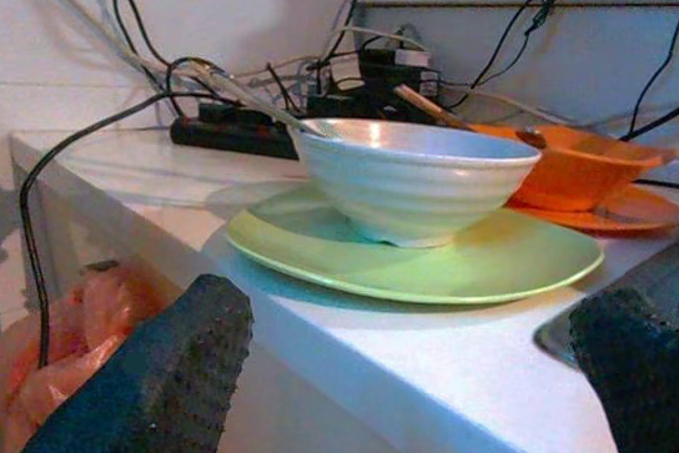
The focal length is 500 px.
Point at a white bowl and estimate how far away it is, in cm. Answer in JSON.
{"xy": [412, 185], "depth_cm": 26.2}
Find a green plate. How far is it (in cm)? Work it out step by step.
Location: (512, 255)
Endpoints: (229, 229), (591, 271)
Size in pixels = √((591 - 229)² + (271 - 229)²) = 364 px
Real size ≈ 20.8 cm
Distance from the camera = focal length · real size / size in pixels = 500 · 20.8 / 364 = 28.6 cm
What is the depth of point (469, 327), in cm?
23.6
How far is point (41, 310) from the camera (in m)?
0.45
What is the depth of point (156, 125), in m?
0.67
